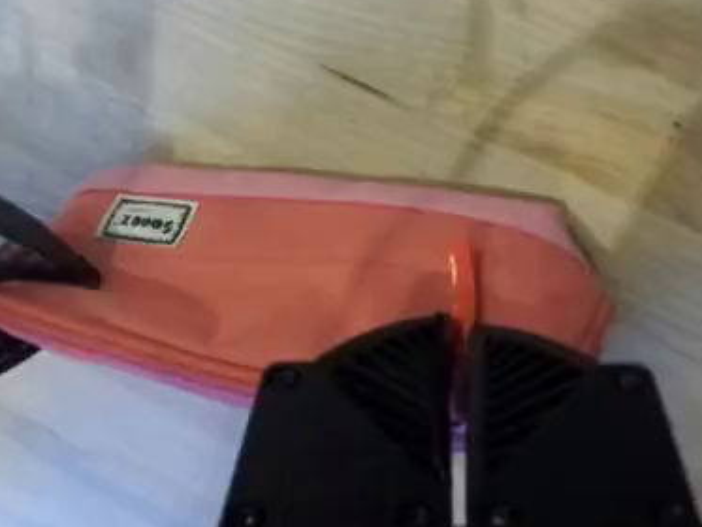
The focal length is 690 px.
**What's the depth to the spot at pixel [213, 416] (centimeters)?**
34.3 centimeters.

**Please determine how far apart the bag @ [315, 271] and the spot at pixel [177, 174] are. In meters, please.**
0.094 meters.

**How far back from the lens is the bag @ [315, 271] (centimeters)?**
23.3 centimeters.

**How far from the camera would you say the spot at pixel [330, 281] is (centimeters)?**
22.9 centimeters.

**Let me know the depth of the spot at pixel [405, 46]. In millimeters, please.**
267 millimeters.

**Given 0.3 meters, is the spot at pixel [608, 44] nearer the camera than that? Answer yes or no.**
Yes.

